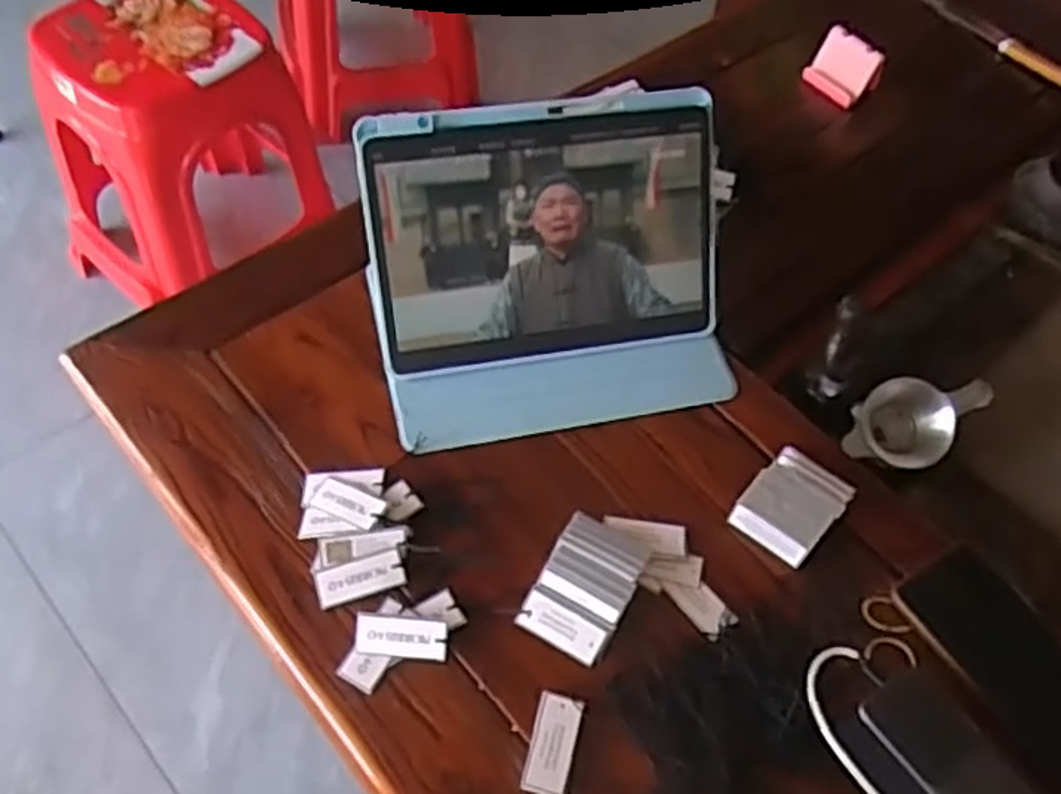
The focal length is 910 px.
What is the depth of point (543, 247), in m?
0.622
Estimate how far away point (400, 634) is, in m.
0.590
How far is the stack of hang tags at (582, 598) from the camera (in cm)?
62.1
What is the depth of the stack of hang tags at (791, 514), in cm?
66.6
